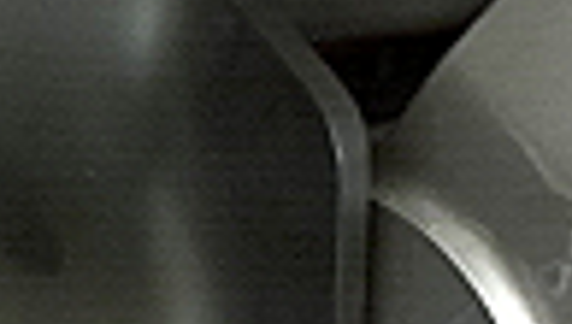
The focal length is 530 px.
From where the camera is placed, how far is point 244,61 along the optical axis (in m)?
0.134

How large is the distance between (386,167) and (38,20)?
9.4cm

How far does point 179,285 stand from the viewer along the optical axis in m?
0.148

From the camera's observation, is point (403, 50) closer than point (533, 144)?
No

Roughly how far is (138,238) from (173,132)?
3.1 centimetres

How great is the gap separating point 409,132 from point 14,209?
0.100 metres

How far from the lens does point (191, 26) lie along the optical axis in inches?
5.39

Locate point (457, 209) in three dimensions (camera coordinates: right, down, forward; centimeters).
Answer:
(4.0, 1.2, 13.2)

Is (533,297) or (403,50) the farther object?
(403,50)

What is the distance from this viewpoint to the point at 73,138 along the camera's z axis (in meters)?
0.128

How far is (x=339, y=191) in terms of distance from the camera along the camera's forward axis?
0.129 m

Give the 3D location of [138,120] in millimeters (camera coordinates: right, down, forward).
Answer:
(-39, -11, 136)

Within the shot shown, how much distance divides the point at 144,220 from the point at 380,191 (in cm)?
6.3

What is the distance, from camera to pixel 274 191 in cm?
13.7

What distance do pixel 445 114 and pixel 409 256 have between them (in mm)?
35

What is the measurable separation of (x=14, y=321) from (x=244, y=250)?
0.064 meters

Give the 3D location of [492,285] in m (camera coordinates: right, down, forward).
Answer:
(0.046, 0.028, 0.125)

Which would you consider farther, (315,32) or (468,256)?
(315,32)

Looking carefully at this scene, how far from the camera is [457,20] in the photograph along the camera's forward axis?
0.261 metres

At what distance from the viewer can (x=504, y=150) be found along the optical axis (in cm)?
12.5

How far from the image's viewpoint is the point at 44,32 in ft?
0.397
